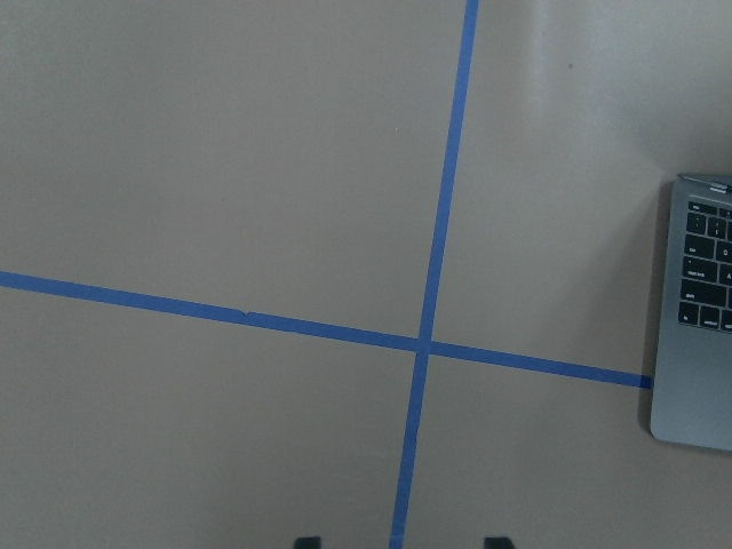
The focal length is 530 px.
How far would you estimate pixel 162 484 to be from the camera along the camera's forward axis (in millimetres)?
362

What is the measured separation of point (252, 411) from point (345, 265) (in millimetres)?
124

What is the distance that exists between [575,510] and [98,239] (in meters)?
0.403

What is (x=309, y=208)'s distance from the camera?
1.303 feet

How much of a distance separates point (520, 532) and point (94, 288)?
35.5 centimetres

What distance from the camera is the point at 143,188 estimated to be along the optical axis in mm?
381

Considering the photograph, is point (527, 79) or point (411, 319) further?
point (527, 79)

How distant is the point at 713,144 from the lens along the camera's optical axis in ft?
1.488

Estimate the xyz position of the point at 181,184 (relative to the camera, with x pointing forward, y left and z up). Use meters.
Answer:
(0.385, 0.134, 0.067)

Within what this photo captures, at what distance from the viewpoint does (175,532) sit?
1.183ft

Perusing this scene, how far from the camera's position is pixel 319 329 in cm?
38.9

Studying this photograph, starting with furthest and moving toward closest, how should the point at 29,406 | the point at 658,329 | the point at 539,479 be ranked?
the point at 658,329 → the point at 539,479 → the point at 29,406

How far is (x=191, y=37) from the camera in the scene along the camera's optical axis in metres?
0.398

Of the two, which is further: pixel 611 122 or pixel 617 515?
pixel 611 122

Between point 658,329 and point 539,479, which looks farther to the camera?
point 658,329

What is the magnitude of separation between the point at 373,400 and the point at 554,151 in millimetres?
246

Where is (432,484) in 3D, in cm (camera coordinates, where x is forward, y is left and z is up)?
(38.9, -4.9, -15.2)

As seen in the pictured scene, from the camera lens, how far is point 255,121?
39.8cm

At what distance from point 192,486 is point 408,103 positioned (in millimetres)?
324

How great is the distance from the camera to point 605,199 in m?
0.433

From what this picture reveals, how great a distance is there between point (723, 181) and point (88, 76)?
1.673 feet

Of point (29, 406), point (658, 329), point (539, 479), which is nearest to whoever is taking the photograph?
point (29, 406)

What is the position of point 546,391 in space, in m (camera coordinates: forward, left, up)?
(0.408, -0.139, -0.088)
